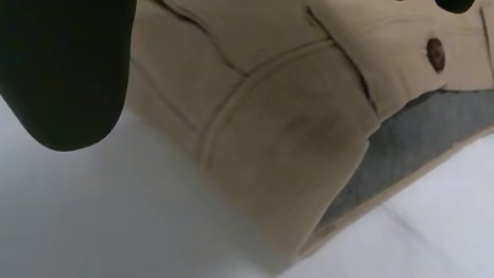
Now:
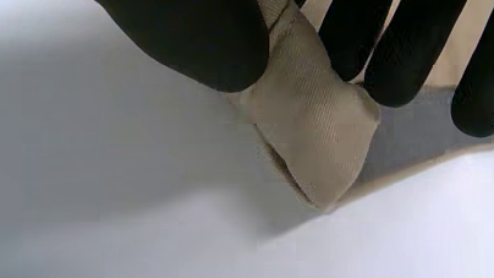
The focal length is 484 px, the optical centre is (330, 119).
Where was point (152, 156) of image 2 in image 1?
[235, 243]
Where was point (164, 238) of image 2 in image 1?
out of view
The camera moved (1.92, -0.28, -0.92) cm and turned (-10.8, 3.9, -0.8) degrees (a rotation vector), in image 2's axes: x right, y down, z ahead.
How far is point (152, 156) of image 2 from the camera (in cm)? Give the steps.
Same point in image 1: (235, 243)
Lens distortion: small
Without the rotation = (235, 243) rotated by (10.8, -3.9, 0.8) degrees = (202, 149)
Disparity in x = 202 - 152 = 50 px
Pixels from centre = 202 - 330 = -128 px
Depth = (focal length * move right - pixels from centre * move ahead) / disparity = (484 * 1.92 - (-128) * (-0.92)) / 50 = (929.28 - 117.76) / 50 = 811.52 / 50 = 16.2 cm
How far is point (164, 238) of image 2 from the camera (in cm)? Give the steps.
Same point in image 1: out of view, so can't triangulate
Estimated depth ~ 15.5 cm
